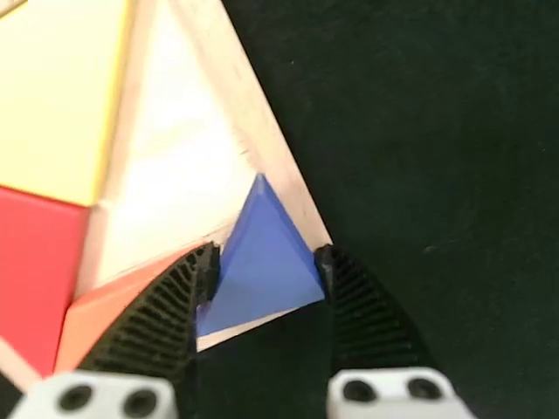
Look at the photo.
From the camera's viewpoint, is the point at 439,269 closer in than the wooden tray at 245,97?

No

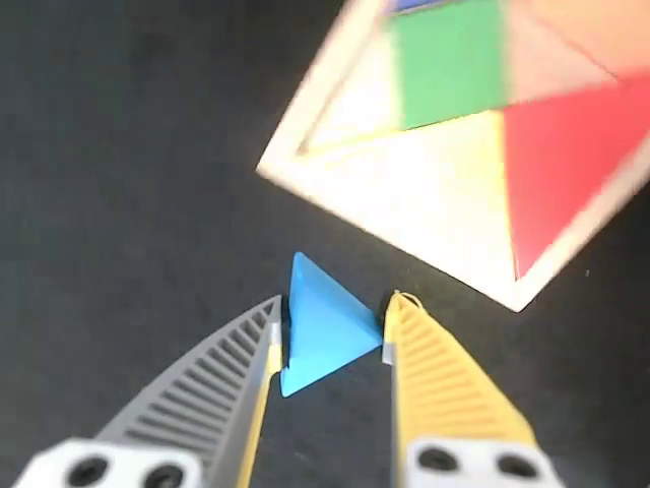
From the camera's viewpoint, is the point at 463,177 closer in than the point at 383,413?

Yes

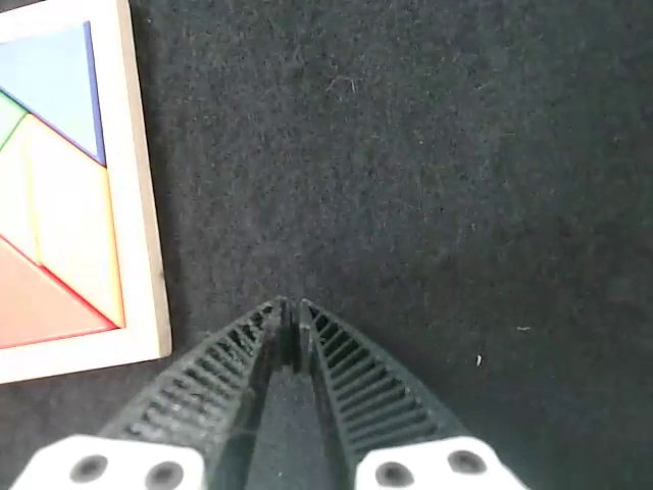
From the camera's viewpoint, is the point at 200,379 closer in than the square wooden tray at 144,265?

Yes

